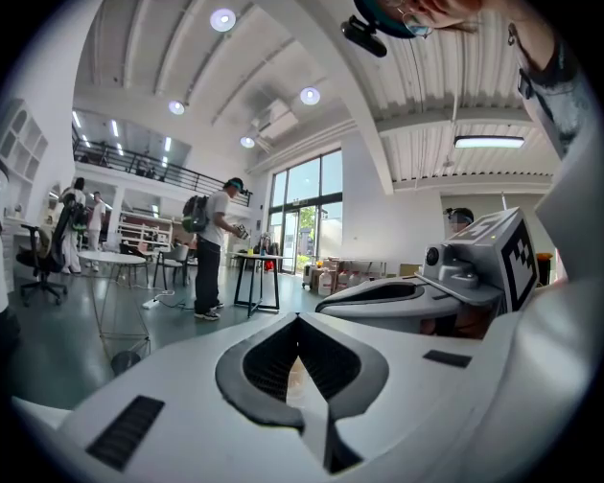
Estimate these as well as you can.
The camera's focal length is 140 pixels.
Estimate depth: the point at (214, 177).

17.5 feet

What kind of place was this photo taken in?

It is a bright, spacious indoor room with white walls, a high ceiling and an upper level with a railing.

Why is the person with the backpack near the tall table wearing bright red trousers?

Their trousers are black, not red.

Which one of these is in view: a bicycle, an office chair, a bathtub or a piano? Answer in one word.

Chair

